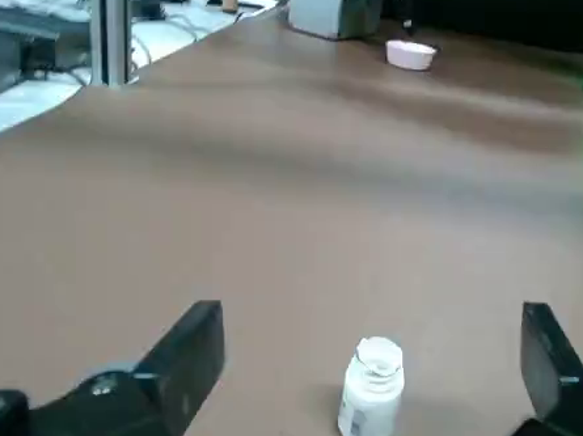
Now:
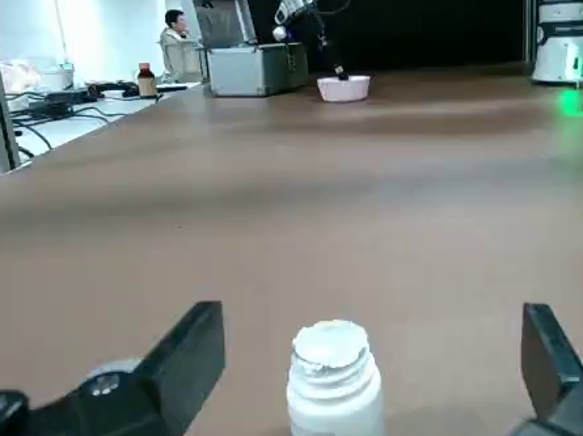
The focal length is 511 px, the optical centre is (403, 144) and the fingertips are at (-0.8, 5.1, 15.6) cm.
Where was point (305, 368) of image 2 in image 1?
[361, 367]
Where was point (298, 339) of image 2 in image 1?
[360, 346]
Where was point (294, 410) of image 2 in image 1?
[347, 389]
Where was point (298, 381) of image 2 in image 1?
[354, 373]
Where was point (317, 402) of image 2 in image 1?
[364, 390]
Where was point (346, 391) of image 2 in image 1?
[383, 389]
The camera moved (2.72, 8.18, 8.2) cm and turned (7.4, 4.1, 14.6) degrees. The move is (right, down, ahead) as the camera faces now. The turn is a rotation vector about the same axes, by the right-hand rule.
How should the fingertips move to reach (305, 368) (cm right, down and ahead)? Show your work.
In image 1: (361, 367)
Lens distortion: small
Corrected for the turn = (361, 367) rotated by (-7.4, -4.1, -14.6) degrees = (391, 460)
Parallax in y = 460 - 368 = 92 px
Pixels from centre = 460 - 144 = 316 px
Depth = (focal length · move down - pixels from centre · move ahead) / parallax = (511 · 8.18 - 316 · 8.2) / 92 = (4179.98 - 2591.2) / 92 = 1588.78 / 92 = 17.3 cm
Right of the camera = (x - centre x) · depth / focal length = (305 - 403) · 17.3 / 511 = -3.3 cm
Down from the camera = (y - centre y) · depth / focal length = (368 - 144) · 17.3 / 511 = 7.6 cm
From the fingertips = (right, down, depth) - fingertips = (-3.3, 7.6, 17.3) - (-0.8, 5.1, 15.6) = (-2.5, 2.5, 1.7) cm
Between the fingers? no
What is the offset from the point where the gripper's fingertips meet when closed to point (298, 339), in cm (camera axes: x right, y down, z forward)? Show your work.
In image 1: (360, 346)
Lens distortion: small
Corrected for the turn = (360, 346) rotated by (-7.4, -4.1, -14.6) degrees = (384, 437)
Parallax in y = 437 - 339 = 98 px
Pixels from centre = 437 - 144 = 293 px
Depth = (focal length · move down - pixels from centre · move ahead) / parallax = (511 · 8.18 - 293 · 8.2) / 98 = (4179.98 - 2402.6) / 98 = 1777.38 / 98 = 18.1 cm
Right of the camera = (x - centre x) · depth / focal length = (298 - 403) · 18.1 / 511 = -3.7 cm
Down from the camera = (y - centre y) · depth / focal length = (339 - 144) · 18.1 / 511 = 6.9 cm
From the fingertips = (right, down, depth) - fingertips = (-3.7, 6.9, 18.1) - (-0.8, 5.1, 15.6) = (-2.9, 1.8, 2.5) cm
Between the fingers? no
